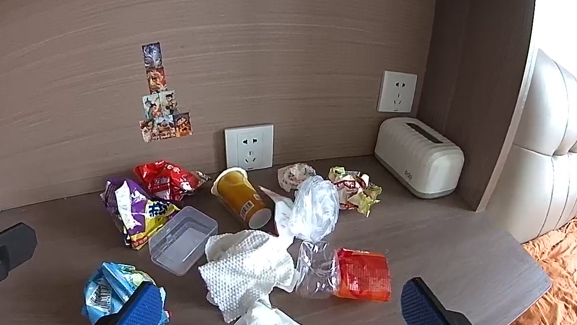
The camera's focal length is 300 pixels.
Prompt: After a horizontal flip of the image, would the white toaster sit on the right side of the wall socket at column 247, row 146?
Response: No.

Prompt: Going sideways from the right border of the picture to the white toaster, would the path cross the wall socket's horizontal position?
Response: No.

